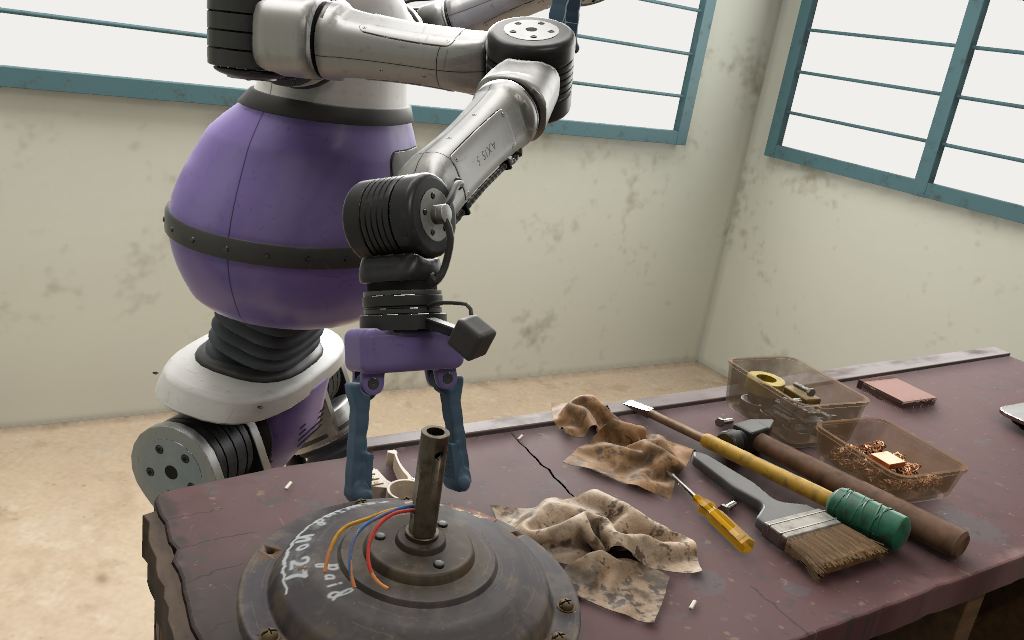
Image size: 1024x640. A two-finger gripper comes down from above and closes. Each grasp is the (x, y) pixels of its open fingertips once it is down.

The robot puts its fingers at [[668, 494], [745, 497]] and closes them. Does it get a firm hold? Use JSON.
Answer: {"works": false, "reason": "blocked"}

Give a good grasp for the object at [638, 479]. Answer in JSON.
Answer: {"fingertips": [[659, 504], [699, 486]]}

